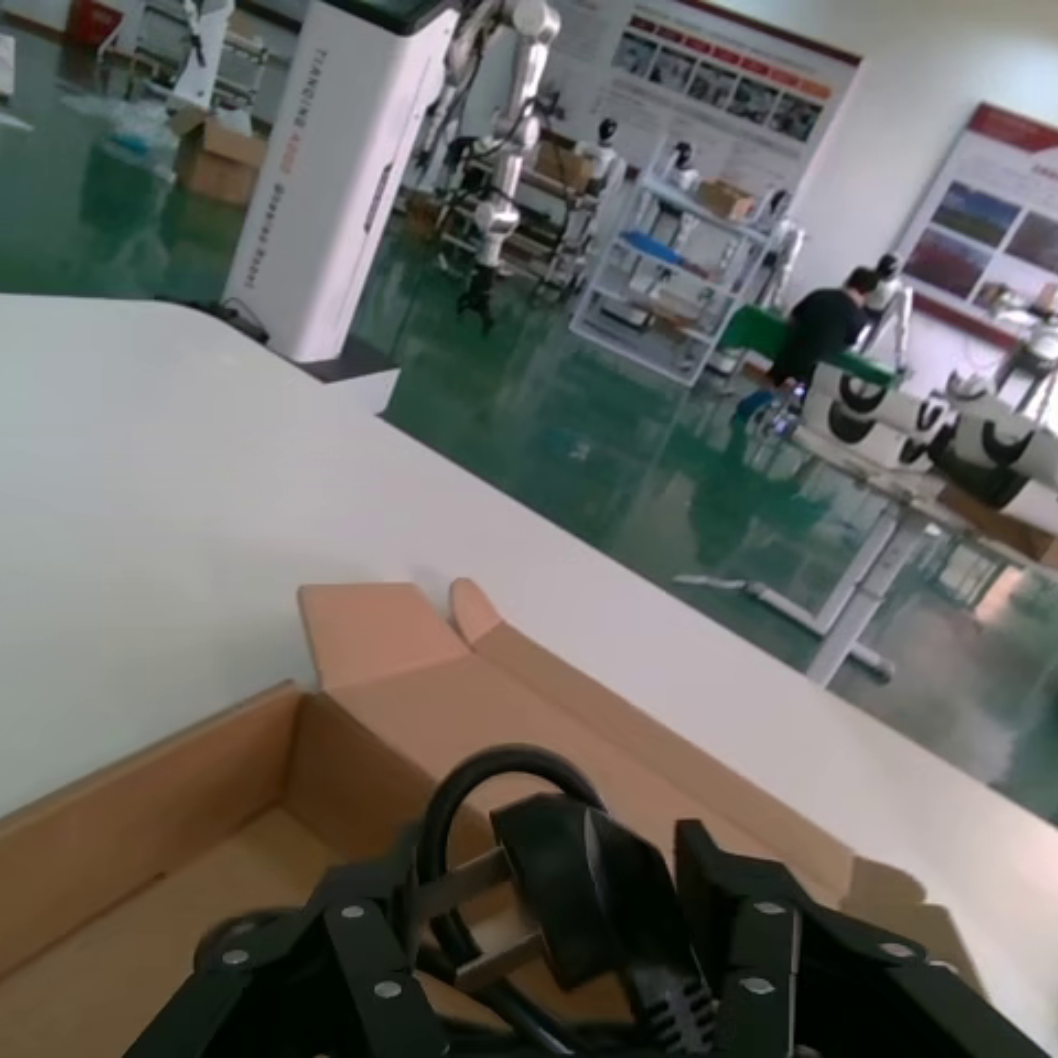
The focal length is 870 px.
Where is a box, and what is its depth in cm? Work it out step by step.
Pixel: (219, 159)
Edge pixels: (199, 192), (222, 123)
Size in pixels = √((222 − 199)² + (192 − 123)²) = 73 px
True size ≈ 41.4 cm
Depth = focal length × true size / size in pixels = 870 × 41.4 / 73 = 493.4 cm
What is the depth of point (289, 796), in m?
0.333
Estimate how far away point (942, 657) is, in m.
3.197
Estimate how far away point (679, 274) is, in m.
5.988
